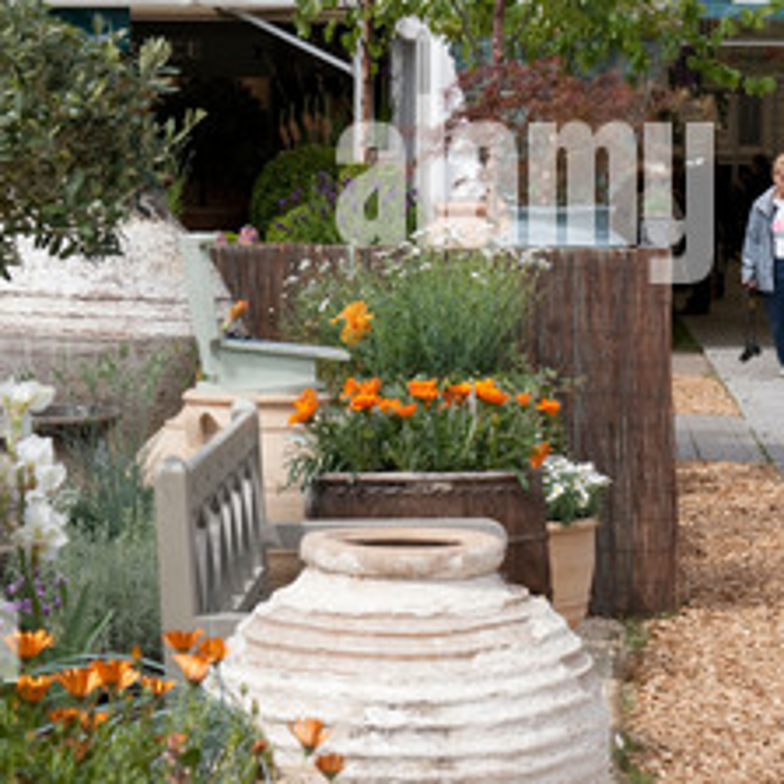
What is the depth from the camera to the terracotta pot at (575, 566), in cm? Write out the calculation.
Opposite edges: (573, 521), (573, 628)
Physical size parallel to the image plane ≈ 30.8 cm
Size in the image = 628 - 521 = 107 px
Focal length ≈ 2350 px
Depth = focal length × physical size / size in the image = 2350 × 30.8 / 107 = 676.4 cm
